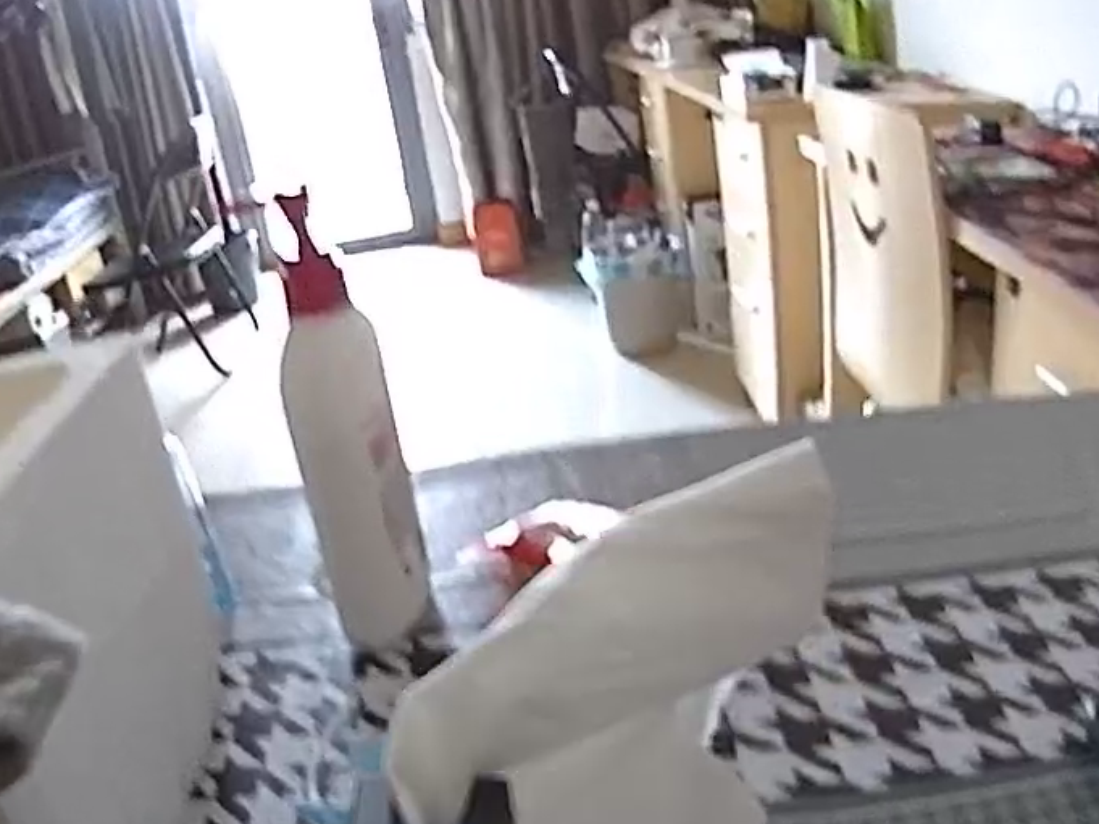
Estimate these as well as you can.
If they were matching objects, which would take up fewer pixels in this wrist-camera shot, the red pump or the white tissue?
the red pump
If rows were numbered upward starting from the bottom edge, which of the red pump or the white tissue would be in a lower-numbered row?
the white tissue
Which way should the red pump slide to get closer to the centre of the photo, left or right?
right
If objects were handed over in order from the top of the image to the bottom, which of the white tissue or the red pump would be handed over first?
the red pump
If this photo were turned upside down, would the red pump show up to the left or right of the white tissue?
right
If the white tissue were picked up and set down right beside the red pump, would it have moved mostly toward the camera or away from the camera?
away from the camera
